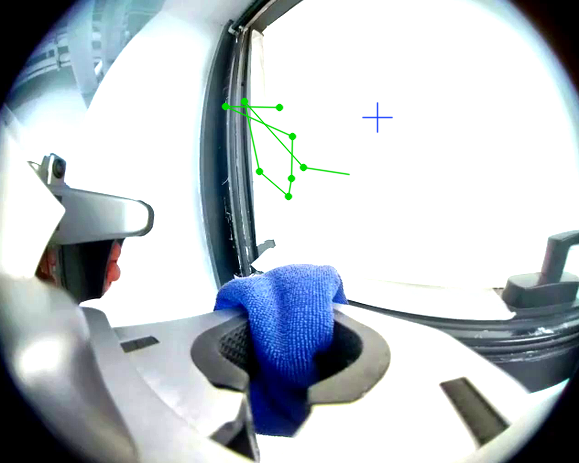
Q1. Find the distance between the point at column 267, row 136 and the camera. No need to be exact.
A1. Roughly 25 cm.

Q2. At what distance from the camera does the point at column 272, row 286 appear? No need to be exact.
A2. Roughly 8 cm.

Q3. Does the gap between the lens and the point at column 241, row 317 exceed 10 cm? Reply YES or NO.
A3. NO.

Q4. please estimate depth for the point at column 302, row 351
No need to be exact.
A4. Roughly 6 cm.

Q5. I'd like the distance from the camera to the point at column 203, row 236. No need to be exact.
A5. Roughly 25 cm.

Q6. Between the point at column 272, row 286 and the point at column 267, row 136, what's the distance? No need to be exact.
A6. Roughly 28 cm.

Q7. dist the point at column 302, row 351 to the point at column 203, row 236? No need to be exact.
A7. Roughly 27 cm.

